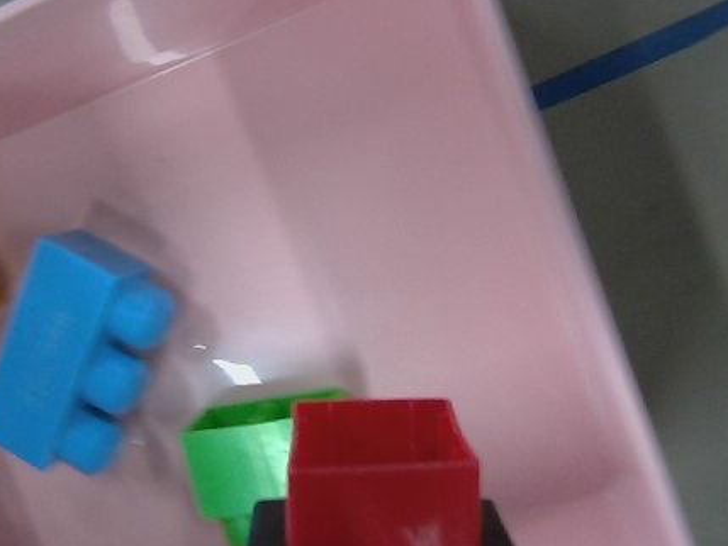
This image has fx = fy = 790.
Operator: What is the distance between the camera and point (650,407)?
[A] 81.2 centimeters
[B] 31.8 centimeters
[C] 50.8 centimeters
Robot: B
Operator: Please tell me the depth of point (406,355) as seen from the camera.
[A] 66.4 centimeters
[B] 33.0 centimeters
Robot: B
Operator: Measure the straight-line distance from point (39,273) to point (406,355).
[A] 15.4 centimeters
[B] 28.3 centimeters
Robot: A
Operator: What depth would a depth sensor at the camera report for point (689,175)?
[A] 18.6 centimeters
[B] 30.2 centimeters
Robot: B
